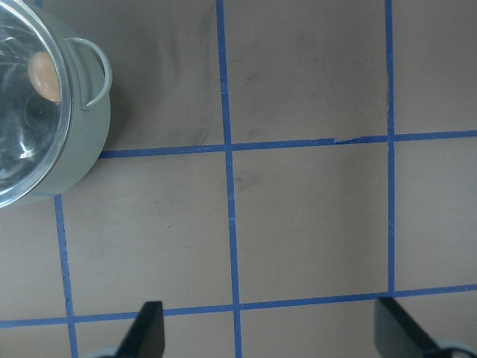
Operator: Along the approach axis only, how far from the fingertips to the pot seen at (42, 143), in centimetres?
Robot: 28.2 cm
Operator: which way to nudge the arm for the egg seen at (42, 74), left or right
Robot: left
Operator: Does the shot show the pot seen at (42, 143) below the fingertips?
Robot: no
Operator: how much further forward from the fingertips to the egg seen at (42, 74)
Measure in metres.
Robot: 0.246 m
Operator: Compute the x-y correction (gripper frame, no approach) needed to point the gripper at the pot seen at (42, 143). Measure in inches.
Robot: 10.3 in to the left, 3.0 in up
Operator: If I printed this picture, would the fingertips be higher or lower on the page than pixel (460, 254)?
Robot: lower
